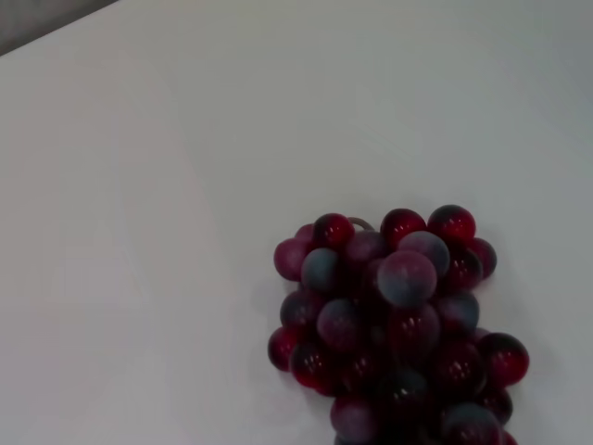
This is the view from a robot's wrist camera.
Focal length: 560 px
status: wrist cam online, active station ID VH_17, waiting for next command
Q1. Does the spot at (257, 96) fall at a range of less than 58 cm from the camera? True or false?
A1. True.

Q2. Estimate how far from the lens the grape @ (399, 316) is. Measure in cm. Answer in a sentence.
A2. The camera depth at the grape @ (399, 316) is 20.1 cm.

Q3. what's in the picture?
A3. A bunch of shiny and frosted dark red and purple grapes lies on a plain pale surface, cut off by the bottom edge of the frame.

Q4. Checking: how far is the spot at (459, 362) from my camera right now? Measure in cm. Answer in a sentence.
A4. The range from the camera to the spot at (459, 362) is 20.2 cm.

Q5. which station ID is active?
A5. The active station ID is VH_17.

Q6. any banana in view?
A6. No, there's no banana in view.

Q7. Report the depth value at the spot at (346, 231). Measure in cm. Answer in a sentence.
A7. The range from the camera to the spot at (346, 231) is 24.0 cm.

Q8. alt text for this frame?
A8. Bunch of dark red grapes on a pale surface

